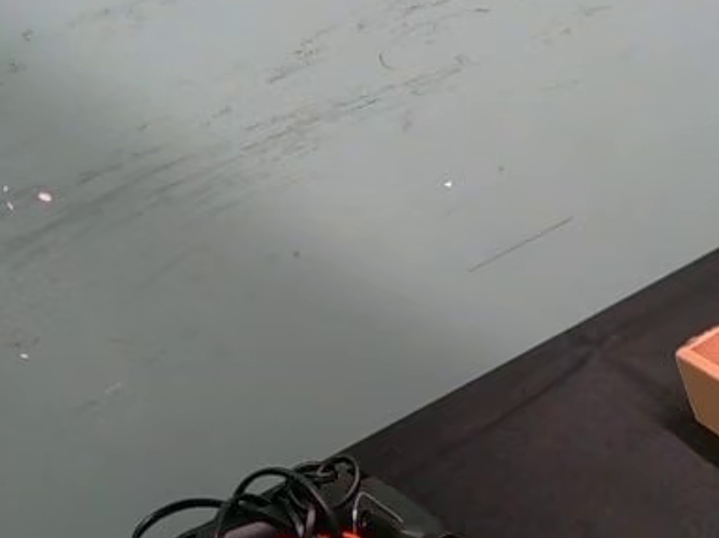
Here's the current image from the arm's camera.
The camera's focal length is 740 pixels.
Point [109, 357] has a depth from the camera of 26 inches.
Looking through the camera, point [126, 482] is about 28 inches away.
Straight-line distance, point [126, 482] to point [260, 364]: 6 inches.
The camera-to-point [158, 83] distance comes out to 24 inches.
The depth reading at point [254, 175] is 26 inches.
